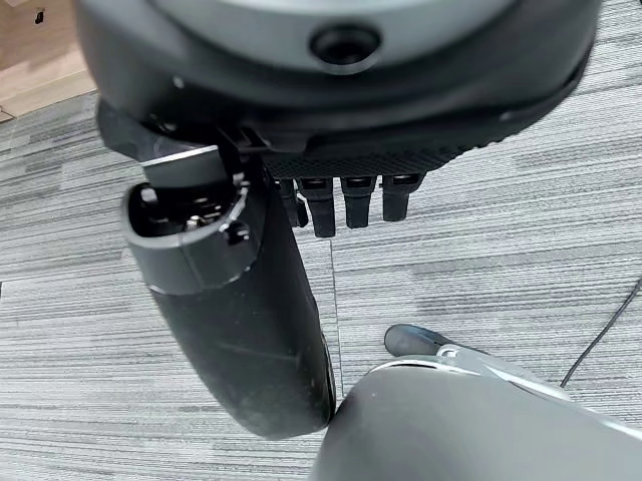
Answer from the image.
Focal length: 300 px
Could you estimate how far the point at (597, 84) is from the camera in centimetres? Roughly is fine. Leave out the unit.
53
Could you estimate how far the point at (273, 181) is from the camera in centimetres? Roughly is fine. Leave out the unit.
7
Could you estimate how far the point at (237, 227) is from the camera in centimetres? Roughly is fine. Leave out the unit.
6
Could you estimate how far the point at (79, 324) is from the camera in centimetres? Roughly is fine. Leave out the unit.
76
